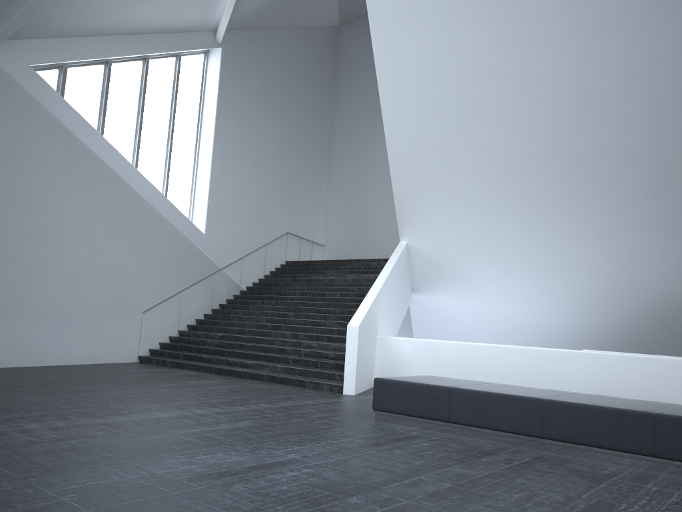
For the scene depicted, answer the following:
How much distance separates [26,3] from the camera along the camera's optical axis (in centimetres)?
1032

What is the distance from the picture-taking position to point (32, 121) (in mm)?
12142

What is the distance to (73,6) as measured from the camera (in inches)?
467

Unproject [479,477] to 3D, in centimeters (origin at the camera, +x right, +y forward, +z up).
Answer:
(121, 517, -193)

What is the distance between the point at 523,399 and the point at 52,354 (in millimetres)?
10176

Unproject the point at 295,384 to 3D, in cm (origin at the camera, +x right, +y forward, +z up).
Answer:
(-90, 1169, -254)

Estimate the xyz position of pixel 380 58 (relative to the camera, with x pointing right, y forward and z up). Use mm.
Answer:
(838, 12496, 4178)

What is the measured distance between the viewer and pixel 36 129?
1223cm

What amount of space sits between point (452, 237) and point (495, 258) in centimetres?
123

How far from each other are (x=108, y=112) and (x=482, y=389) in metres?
11.9

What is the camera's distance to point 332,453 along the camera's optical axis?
18.8ft

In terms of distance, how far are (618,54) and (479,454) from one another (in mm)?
6846

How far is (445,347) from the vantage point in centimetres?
1169

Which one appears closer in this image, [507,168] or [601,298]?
[507,168]

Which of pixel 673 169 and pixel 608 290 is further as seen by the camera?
pixel 608 290

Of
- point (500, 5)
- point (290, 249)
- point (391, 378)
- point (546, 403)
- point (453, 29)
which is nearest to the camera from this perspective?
point (546, 403)

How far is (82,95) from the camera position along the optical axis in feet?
46.2

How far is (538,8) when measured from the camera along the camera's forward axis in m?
9.65

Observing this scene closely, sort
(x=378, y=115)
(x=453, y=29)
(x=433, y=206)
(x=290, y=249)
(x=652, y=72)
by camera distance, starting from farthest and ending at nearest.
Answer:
(x=378, y=115)
(x=290, y=249)
(x=433, y=206)
(x=453, y=29)
(x=652, y=72)

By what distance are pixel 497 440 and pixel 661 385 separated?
3954 millimetres

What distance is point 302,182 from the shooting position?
23.6 metres

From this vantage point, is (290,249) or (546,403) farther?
(290,249)

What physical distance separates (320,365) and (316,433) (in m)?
5.55
